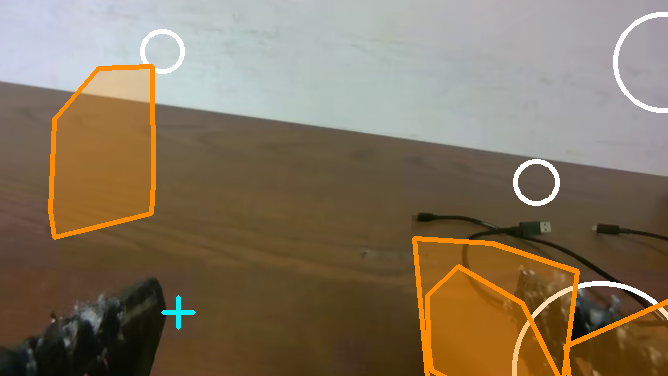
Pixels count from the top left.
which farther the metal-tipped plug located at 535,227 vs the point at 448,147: point at 448,147
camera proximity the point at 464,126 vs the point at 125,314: point at 125,314
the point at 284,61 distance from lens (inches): 22.2
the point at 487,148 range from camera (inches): 24.1
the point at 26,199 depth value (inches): 14.4
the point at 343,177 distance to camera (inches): 18.7
